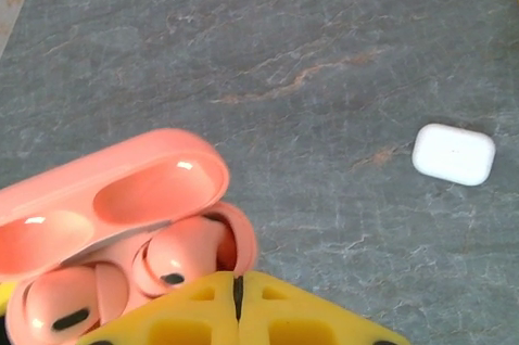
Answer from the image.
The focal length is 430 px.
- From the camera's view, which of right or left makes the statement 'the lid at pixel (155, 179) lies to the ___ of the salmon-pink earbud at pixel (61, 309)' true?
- right
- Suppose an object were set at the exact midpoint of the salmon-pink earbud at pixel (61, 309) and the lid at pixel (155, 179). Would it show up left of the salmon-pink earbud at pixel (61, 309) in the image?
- no
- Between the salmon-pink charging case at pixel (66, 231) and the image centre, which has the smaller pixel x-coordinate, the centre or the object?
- the object
